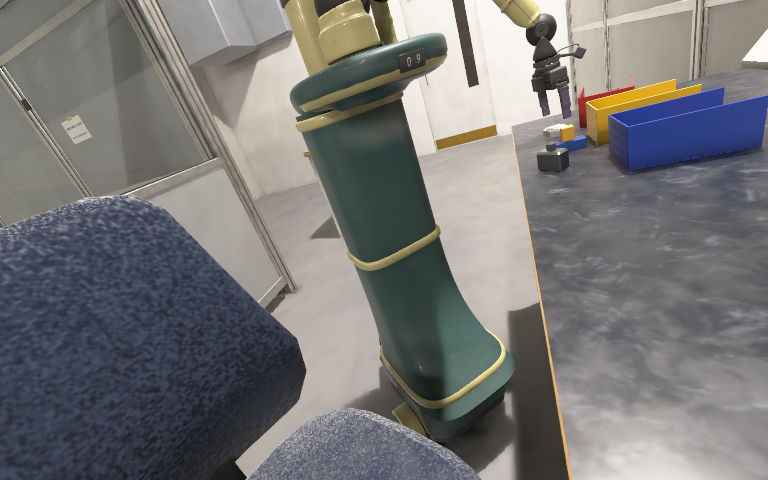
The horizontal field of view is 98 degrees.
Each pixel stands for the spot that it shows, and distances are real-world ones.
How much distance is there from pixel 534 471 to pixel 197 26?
5802mm

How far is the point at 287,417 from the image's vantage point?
1466 mm

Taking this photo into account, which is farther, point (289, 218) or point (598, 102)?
point (289, 218)

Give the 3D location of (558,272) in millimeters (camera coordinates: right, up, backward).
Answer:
(229, -43, -444)

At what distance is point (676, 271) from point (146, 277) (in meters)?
0.732

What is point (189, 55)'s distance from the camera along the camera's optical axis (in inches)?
187.23

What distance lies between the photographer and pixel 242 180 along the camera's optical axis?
2.186 meters

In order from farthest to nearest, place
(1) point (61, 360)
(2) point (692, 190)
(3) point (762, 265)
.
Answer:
(2) point (692, 190) → (1) point (61, 360) → (3) point (762, 265)

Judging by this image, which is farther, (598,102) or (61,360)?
(598,102)

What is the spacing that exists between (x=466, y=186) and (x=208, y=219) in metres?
2.376

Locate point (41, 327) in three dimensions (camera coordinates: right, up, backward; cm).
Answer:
(-46.6, -11.9, -46.0)

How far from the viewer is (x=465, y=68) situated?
14.979 feet

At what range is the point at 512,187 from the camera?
2992 mm

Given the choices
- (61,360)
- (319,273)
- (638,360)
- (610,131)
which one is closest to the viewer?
(638,360)

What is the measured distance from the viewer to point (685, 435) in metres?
0.241

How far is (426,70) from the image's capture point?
698mm

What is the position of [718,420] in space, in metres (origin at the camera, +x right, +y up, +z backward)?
(0.241, -0.130, -0.243)

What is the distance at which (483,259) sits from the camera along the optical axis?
6.890 ft

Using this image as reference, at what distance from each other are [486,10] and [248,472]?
198.23 inches

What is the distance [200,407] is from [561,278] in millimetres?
590

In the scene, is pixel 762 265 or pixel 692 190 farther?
pixel 692 190

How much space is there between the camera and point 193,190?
186.5 cm

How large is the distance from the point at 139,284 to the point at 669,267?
0.734 meters
